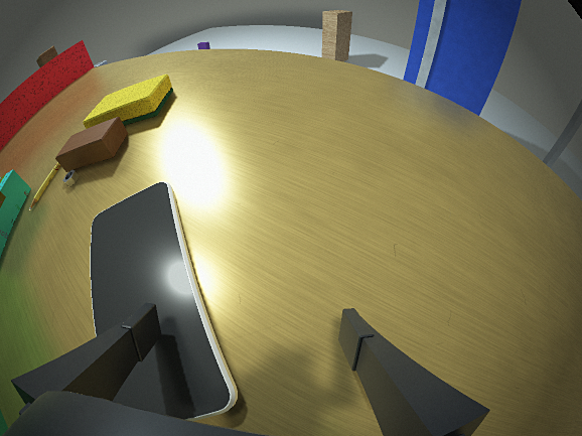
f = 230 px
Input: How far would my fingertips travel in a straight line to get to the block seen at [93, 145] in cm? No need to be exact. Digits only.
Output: 22
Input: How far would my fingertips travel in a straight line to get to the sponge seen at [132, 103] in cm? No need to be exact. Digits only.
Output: 25
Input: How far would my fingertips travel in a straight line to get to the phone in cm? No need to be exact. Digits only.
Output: 5
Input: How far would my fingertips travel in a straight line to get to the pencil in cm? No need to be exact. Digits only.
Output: 29
